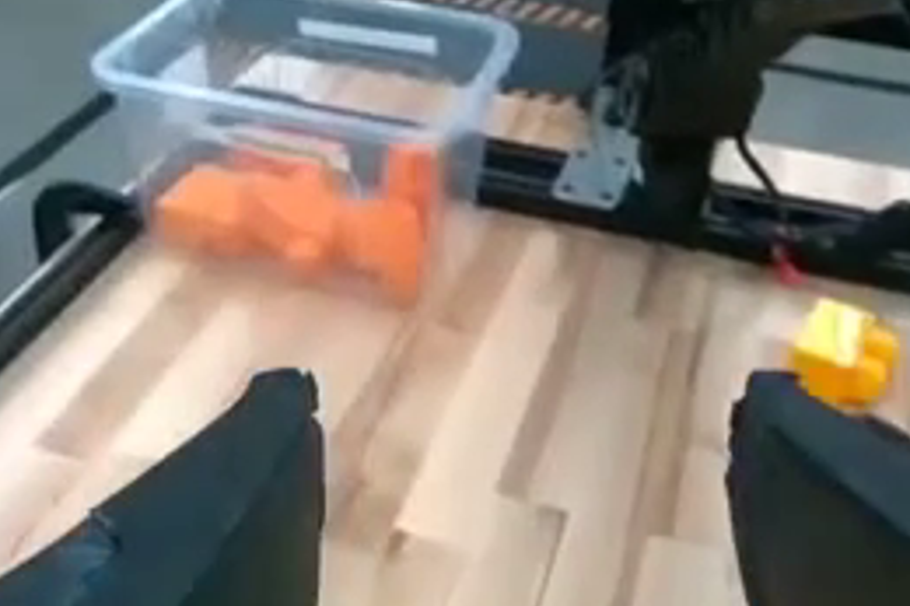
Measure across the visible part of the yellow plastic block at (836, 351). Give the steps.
Real span ≈ 5.8 cm
Opposite edges: (798, 333), (886, 376)
Span in the image = √((886 − 798)² + (376 − 333)²) = 98 px
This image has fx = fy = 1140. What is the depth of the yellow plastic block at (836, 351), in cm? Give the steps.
Distance from the camera = focal length × real span / span in the image = 1140 × 5.8 / 98 = 67.5 cm
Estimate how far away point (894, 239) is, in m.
0.793
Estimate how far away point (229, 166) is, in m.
0.768
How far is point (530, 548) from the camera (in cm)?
60.6
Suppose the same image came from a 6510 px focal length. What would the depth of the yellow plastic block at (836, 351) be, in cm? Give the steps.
Distance from the camera = focal length × real span / span in the image = 6510 × 5.8 / 98 = 385.3 cm
